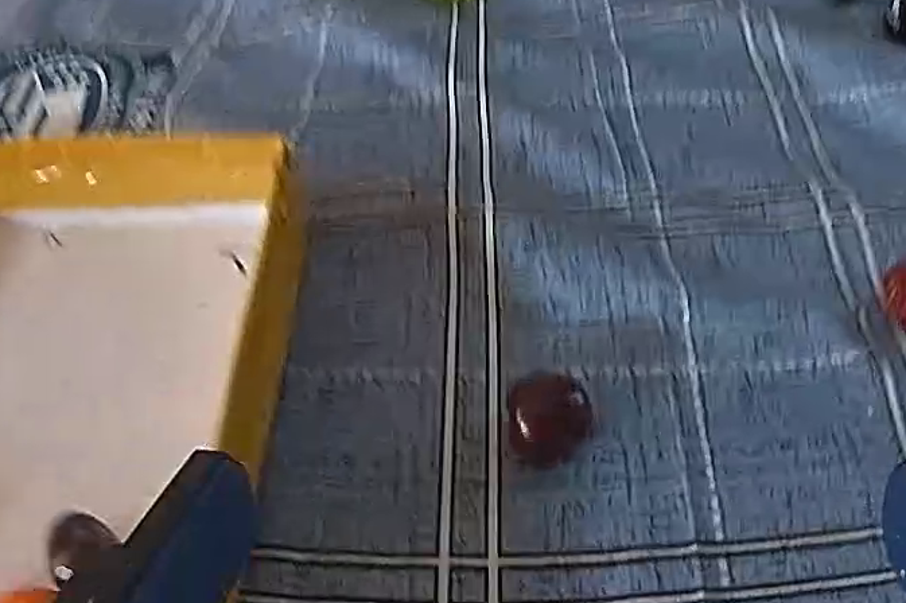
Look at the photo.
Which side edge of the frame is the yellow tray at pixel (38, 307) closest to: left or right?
left
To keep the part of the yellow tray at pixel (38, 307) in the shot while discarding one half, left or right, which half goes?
right
